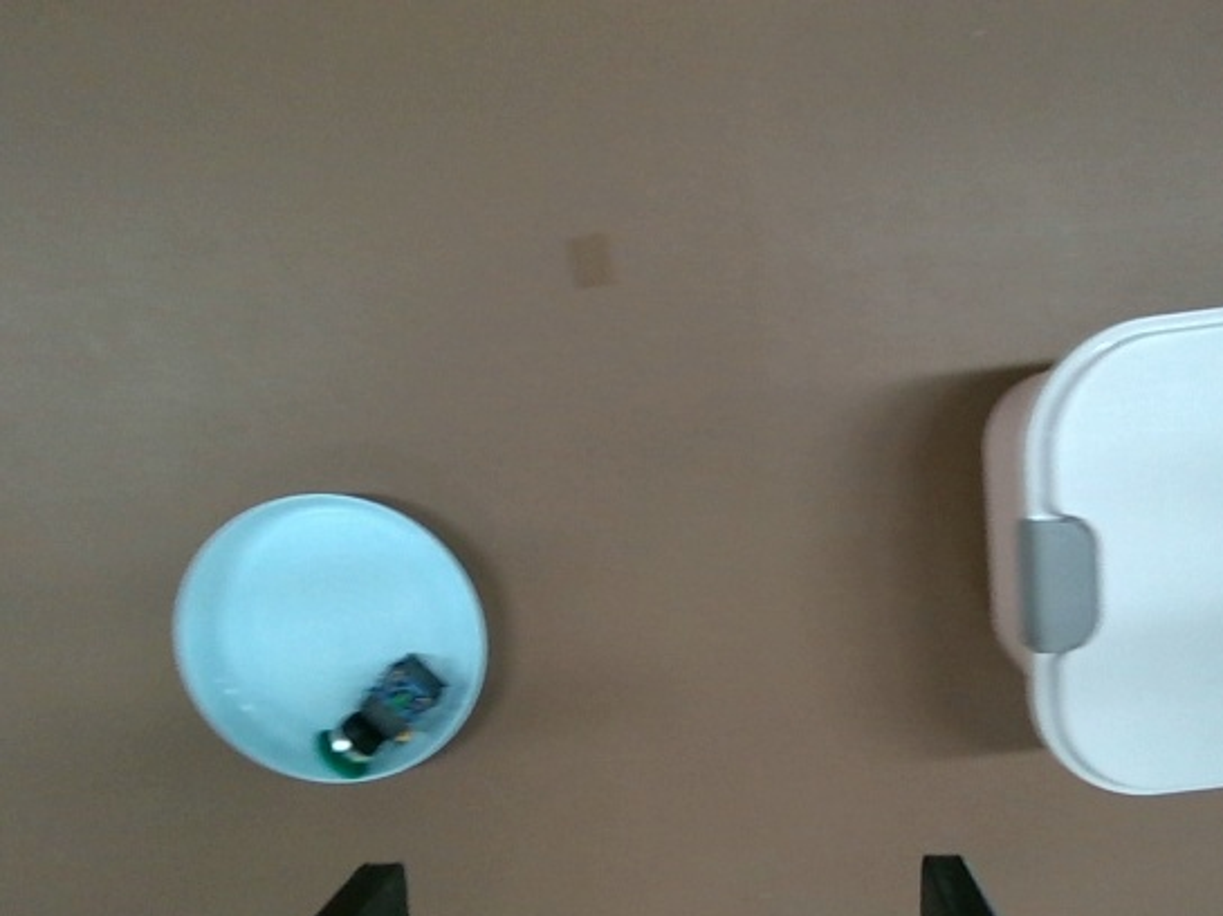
the depth at the light blue plate at (317, 589)? I need it in inches.
=> Estimated at 21.4 inches.
Does the light blue plate at (317, 589) fit in 4 inches of space side to side?
=> No.
